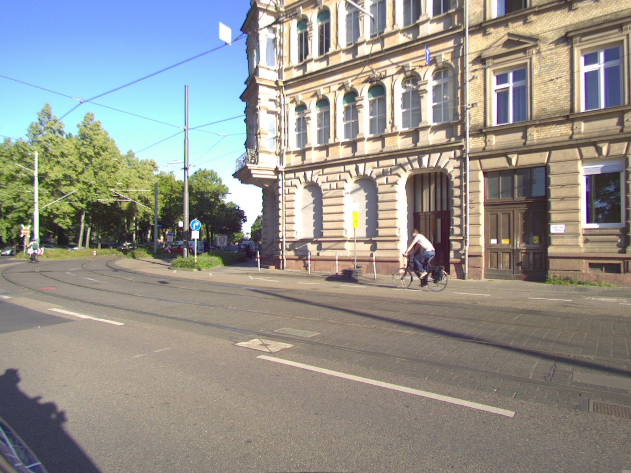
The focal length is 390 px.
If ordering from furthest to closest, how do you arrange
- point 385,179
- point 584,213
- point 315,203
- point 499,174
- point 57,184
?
point 57,184 > point 315,203 > point 385,179 > point 499,174 > point 584,213

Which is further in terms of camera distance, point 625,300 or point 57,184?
point 57,184

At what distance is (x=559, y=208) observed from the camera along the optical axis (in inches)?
508

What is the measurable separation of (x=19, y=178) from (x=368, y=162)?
42.9 meters

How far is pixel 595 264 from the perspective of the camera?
12.5 m

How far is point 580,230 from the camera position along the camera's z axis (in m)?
12.6

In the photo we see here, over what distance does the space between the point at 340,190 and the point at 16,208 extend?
134ft

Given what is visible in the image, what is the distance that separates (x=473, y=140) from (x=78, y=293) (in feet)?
44.7

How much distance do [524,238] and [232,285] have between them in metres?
10.1

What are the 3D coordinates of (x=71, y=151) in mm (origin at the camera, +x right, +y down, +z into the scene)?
(-28281, -9539, 45440)

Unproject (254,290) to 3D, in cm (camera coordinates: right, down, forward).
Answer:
(-166, 144, 1069)

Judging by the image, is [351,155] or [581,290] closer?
[581,290]

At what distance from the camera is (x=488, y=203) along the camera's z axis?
1445cm

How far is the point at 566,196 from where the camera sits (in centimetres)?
1278

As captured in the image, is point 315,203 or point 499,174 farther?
point 315,203

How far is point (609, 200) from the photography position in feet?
53.9

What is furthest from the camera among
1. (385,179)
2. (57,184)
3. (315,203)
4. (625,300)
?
(57,184)

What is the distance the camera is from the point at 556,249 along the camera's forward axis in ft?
42.4

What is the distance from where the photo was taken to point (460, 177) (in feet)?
48.4

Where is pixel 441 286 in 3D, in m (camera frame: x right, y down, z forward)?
(3.73, 1.44, 11.70)

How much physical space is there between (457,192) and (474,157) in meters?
1.36

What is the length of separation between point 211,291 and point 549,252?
11.0 meters

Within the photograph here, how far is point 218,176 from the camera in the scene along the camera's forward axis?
79598 mm
